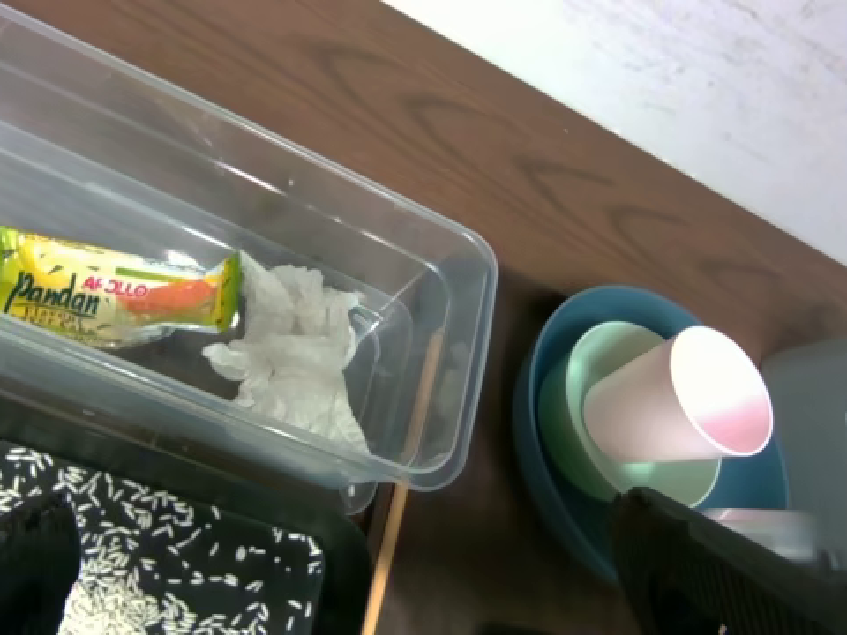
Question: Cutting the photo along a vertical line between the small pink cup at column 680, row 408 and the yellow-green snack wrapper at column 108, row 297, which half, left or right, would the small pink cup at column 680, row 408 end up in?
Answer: right

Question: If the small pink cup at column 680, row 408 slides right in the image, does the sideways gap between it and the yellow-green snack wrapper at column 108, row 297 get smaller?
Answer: no

